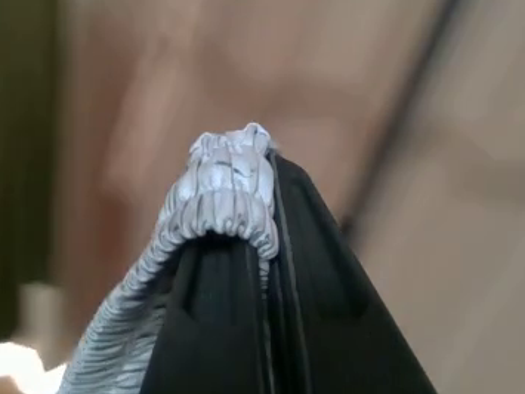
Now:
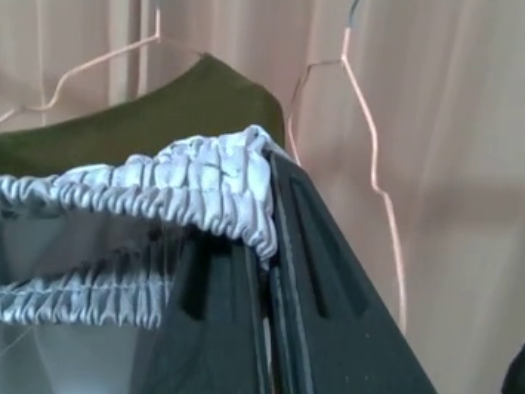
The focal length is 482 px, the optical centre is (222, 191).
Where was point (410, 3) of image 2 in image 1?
out of view
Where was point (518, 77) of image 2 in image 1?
out of view
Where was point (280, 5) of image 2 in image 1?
out of view
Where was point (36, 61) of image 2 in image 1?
out of view
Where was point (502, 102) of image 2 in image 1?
[352, 12]
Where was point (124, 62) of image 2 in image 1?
out of view
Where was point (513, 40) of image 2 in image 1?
out of view
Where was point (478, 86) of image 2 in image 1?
out of view
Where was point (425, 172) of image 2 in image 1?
[277, 72]
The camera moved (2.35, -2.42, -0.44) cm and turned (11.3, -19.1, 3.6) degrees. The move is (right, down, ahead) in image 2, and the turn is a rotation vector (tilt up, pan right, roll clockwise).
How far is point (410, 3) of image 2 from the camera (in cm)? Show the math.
In image 1: out of view, so can't triangulate
Estimated depth ≈ 58.5 cm
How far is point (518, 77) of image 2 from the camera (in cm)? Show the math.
In image 1: out of view, so can't triangulate
Estimated depth ≈ 57.6 cm
